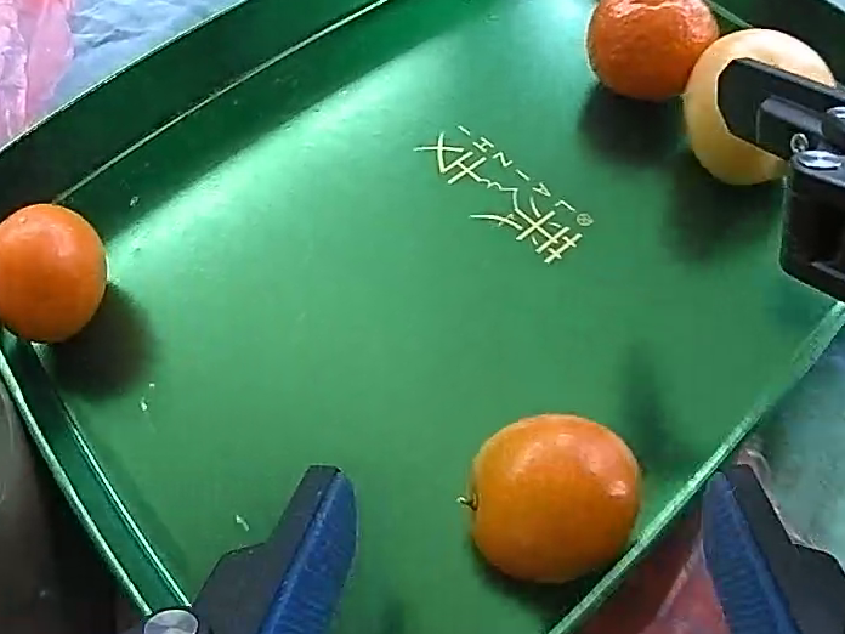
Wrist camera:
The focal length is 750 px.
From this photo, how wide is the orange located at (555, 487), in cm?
approximately 3.6 centimeters
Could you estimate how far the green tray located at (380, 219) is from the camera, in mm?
approximately 227 millimeters
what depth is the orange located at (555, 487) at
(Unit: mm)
approximately 151 millimeters
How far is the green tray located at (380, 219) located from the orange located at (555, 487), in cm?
approximately 11.1 centimeters
